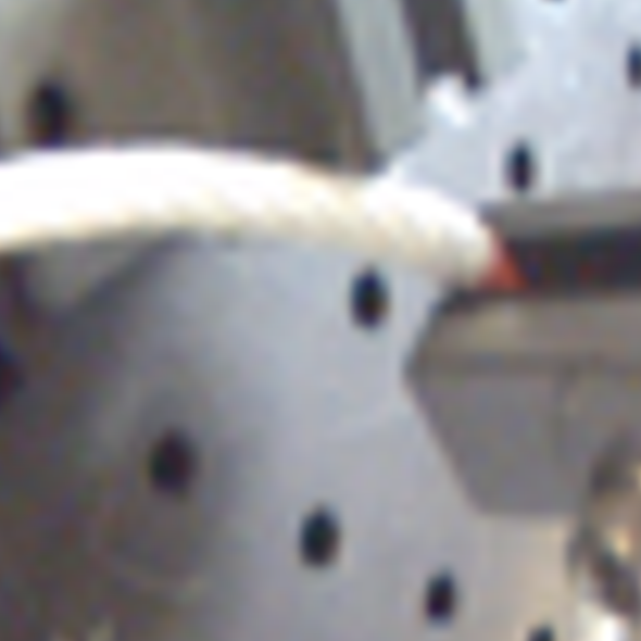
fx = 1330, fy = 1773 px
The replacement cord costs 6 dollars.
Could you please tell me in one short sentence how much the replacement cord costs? The replacement cord costs 6 dollars.
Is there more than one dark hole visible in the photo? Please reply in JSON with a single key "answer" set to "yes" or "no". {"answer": "yes"}
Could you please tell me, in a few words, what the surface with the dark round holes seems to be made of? Grey metal, it seems
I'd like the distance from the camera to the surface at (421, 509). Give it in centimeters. 17.7
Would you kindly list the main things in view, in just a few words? White rope-like cord with reddish tip, grey plates with holes
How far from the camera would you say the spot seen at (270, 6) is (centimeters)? 13.8
